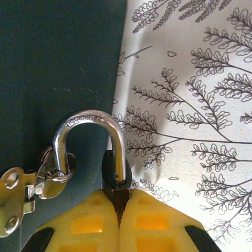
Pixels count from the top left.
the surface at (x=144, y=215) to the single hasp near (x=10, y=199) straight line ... 4.9 cm.
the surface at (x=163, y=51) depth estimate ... 9.6 cm.
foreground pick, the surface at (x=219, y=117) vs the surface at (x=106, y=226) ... The surface at (x=106, y=226).
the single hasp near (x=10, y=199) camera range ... 7.3 cm.
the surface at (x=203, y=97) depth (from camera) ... 9.2 cm.
